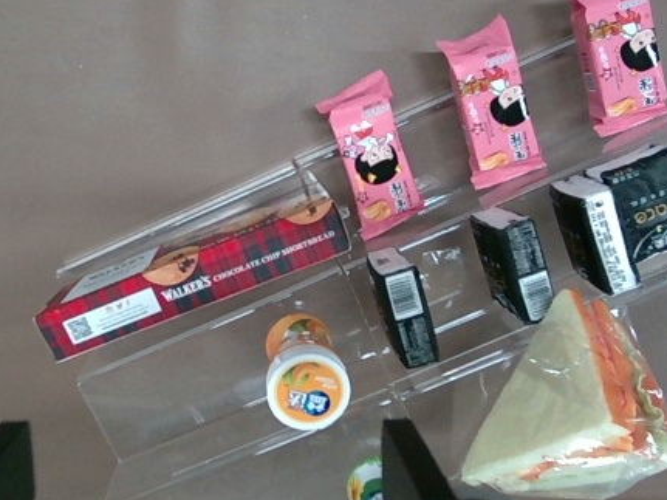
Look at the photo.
To aim the arm at the sandwich, jog it 186 mm right and 79 mm down.
The sandwich lies at roughly 319 mm from the camera.
